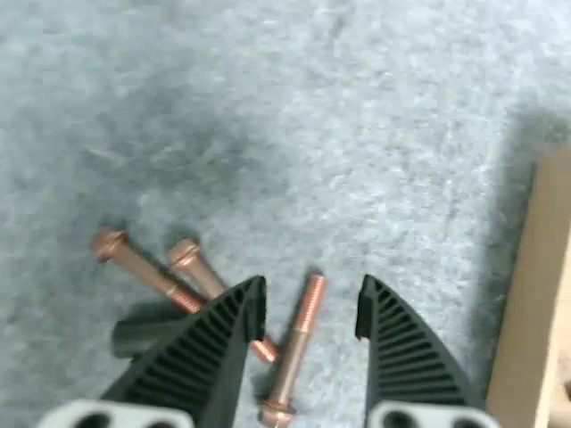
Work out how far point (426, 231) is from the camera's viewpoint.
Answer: Its depth is about 0.211 m.
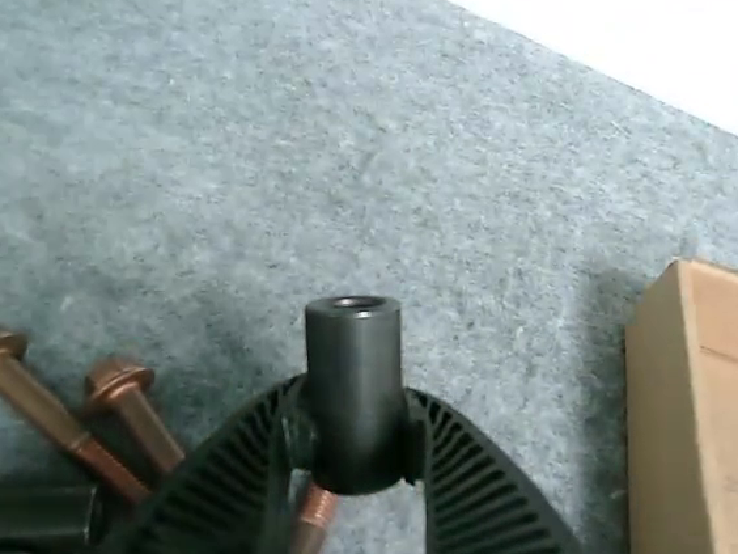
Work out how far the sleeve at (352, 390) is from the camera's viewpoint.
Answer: Its depth is about 0.111 m.
